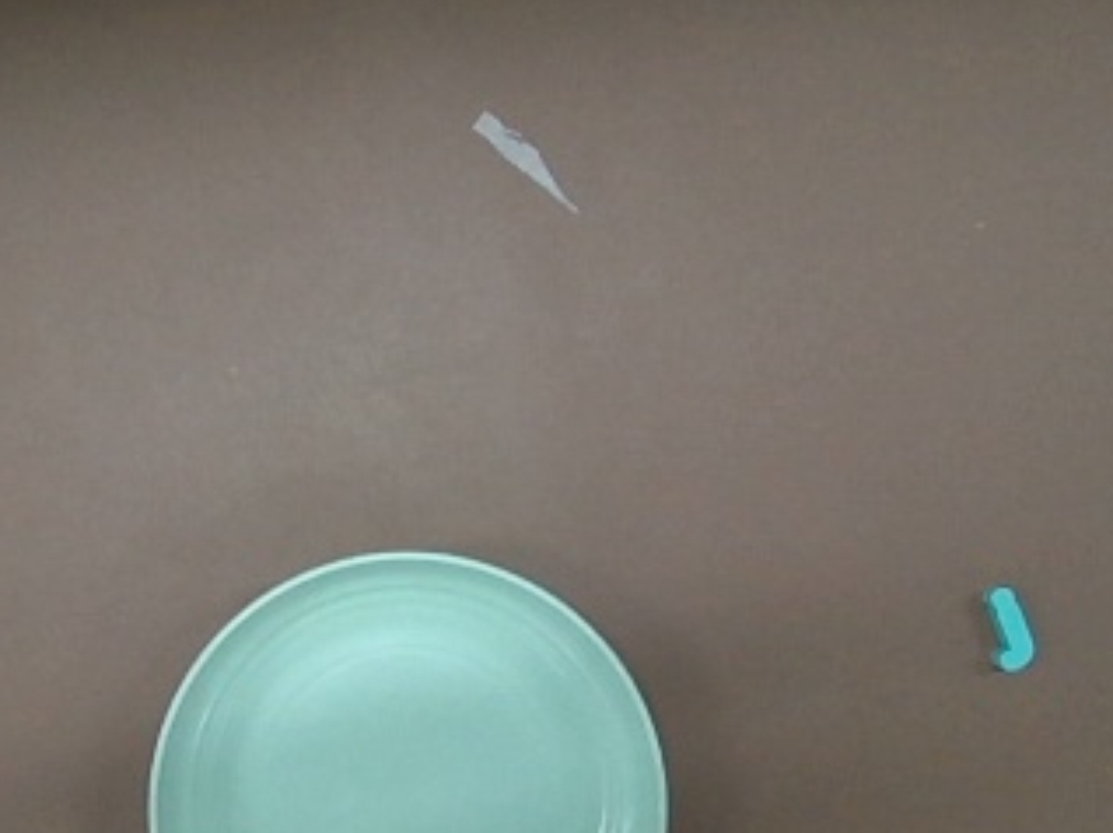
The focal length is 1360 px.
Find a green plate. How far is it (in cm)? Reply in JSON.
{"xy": [411, 764], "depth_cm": 54.0}
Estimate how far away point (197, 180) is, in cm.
54.6
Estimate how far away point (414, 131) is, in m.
0.544
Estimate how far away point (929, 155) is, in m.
0.539
